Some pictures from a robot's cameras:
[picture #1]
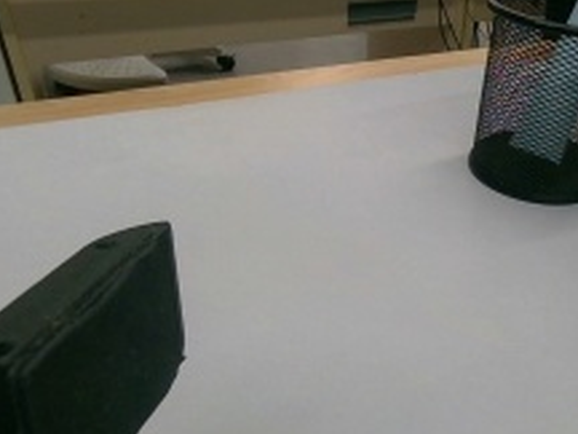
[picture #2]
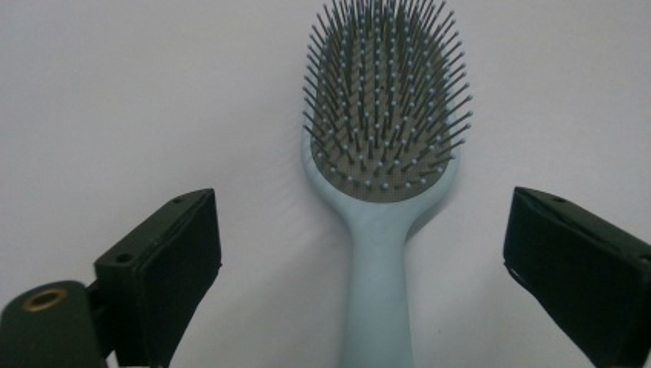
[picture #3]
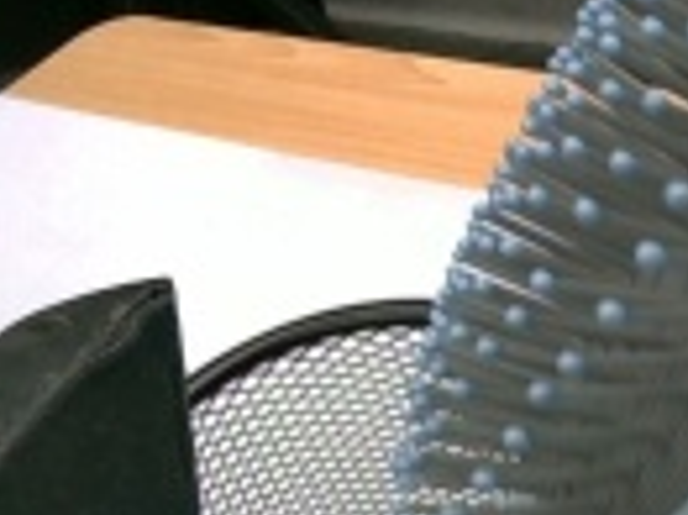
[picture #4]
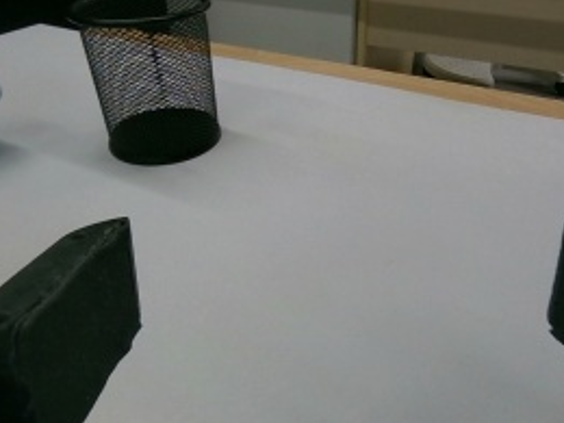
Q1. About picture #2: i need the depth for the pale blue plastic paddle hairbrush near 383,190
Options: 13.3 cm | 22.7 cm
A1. 13.3 cm

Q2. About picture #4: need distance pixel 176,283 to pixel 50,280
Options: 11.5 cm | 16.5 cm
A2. 16.5 cm

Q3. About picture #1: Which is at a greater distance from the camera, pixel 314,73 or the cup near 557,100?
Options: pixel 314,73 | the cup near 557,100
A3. pixel 314,73

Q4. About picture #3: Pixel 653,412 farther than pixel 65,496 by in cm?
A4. 2.2 cm.

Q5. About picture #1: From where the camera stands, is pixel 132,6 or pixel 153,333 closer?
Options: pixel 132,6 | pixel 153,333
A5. pixel 153,333

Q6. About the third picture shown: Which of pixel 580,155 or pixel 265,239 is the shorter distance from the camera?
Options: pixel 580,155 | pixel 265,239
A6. pixel 580,155

